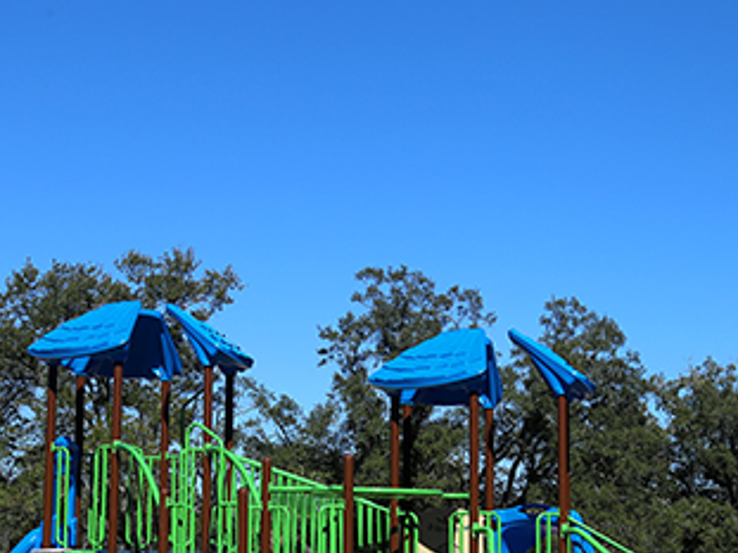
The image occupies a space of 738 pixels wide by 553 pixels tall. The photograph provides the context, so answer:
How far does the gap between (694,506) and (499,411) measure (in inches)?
193

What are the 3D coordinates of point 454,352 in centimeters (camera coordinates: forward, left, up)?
(1078, -83, -74)

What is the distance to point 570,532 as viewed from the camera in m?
10.6

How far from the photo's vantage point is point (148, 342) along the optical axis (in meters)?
12.9

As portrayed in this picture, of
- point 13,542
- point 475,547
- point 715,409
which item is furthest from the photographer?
point 715,409

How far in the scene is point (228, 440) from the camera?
39.7ft

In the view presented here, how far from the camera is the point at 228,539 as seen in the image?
10410 mm

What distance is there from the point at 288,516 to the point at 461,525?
6.12ft

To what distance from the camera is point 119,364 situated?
11.3m

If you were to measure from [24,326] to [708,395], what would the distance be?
16380 mm

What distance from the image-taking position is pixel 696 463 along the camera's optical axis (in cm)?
2746

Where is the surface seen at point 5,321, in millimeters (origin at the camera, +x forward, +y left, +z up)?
(24967, 8068, -1007)

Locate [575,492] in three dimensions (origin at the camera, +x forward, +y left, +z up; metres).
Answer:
(23.57, -4.40, -4.60)

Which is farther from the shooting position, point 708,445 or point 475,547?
point 708,445

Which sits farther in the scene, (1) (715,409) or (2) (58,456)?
(1) (715,409)

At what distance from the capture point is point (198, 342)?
1202cm

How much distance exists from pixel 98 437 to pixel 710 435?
14671mm

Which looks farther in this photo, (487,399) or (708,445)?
(708,445)

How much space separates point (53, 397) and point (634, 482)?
52.3ft

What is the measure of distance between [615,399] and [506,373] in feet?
8.70

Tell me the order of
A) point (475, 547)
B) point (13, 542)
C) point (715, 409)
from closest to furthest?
point (475, 547) < point (13, 542) < point (715, 409)

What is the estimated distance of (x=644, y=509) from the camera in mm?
23999

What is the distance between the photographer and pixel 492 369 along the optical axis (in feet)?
37.4
